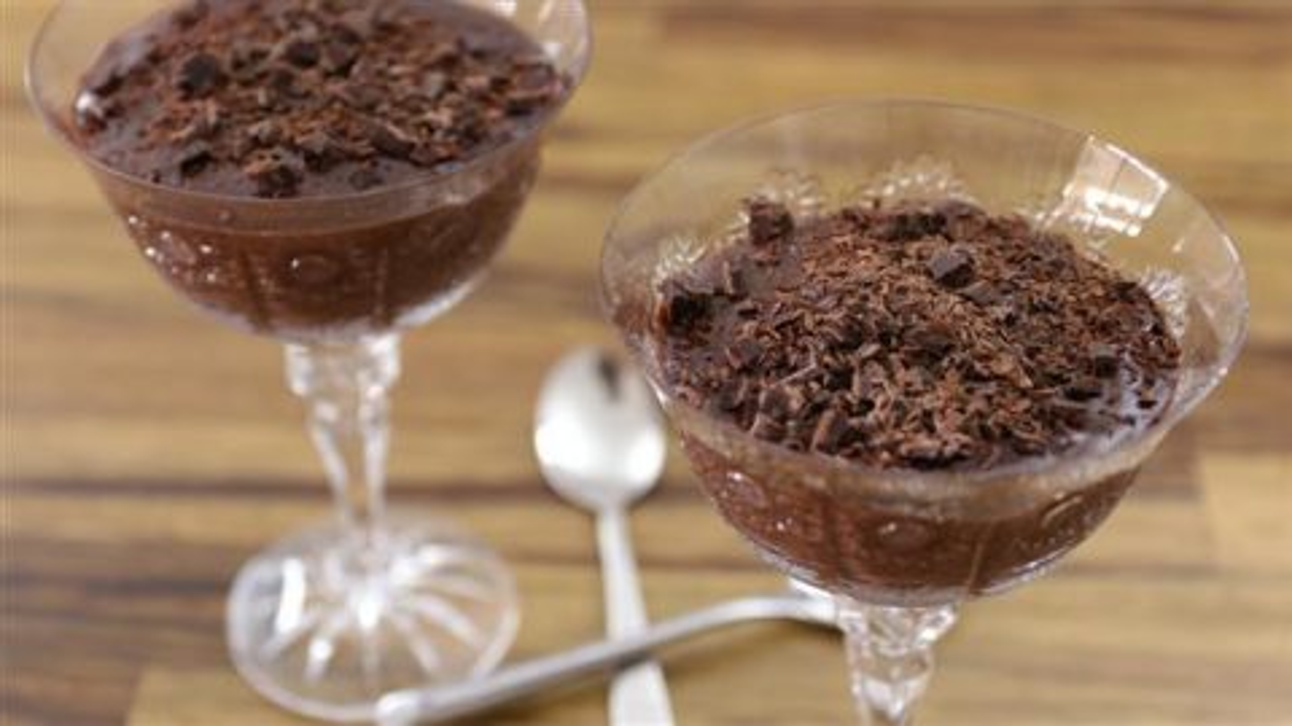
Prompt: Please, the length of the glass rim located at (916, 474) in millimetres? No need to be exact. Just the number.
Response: 90

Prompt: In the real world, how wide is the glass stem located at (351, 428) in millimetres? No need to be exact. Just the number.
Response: 14

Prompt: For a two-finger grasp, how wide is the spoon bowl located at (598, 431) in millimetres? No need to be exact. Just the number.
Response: 31

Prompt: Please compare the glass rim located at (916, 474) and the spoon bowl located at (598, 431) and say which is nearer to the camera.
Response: glass rim

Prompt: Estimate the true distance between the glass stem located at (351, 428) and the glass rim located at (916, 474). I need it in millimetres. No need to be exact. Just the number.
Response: 156

